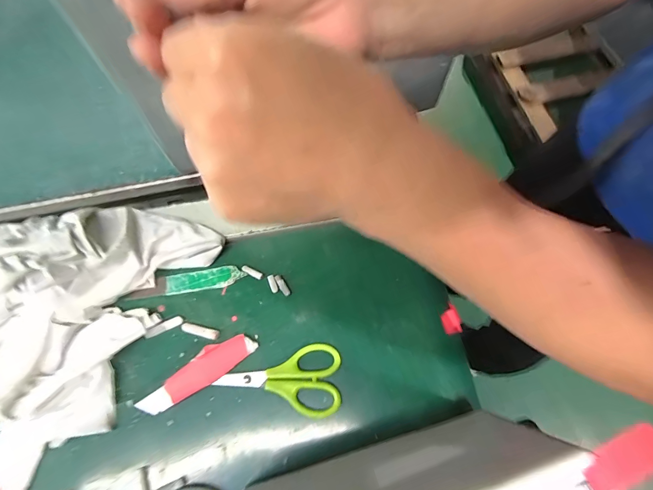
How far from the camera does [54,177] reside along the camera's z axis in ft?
1.315

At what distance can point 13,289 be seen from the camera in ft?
0.927

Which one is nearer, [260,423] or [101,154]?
[260,423]

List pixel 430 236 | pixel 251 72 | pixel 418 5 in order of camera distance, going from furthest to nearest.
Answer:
pixel 418 5, pixel 430 236, pixel 251 72

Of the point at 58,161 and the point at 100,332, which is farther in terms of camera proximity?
the point at 58,161

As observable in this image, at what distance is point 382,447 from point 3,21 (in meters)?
0.715

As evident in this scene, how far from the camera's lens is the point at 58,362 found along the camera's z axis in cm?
29.7

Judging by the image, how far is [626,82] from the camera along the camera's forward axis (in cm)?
39.8

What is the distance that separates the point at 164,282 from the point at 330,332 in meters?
0.167

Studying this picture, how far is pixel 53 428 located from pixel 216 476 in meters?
0.139

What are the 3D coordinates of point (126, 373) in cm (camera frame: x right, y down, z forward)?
(-17.7, 11.4, 31.4)

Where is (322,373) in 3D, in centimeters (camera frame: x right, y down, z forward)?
(-0.3, 11.0, 30.5)

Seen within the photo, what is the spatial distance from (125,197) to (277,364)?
263mm

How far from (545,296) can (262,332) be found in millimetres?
243

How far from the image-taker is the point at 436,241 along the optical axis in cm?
13.2

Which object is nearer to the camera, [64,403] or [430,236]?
[430,236]

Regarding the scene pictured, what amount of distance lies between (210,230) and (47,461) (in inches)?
9.08

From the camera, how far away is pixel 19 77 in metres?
0.444

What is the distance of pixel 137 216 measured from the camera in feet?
1.143

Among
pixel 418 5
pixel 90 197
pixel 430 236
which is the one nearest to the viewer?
pixel 430 236

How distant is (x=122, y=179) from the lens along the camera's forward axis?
0.400m

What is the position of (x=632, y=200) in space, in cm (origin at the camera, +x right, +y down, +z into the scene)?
(31.7, -4.6, 36.7)

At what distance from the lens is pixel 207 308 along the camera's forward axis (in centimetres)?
33.4
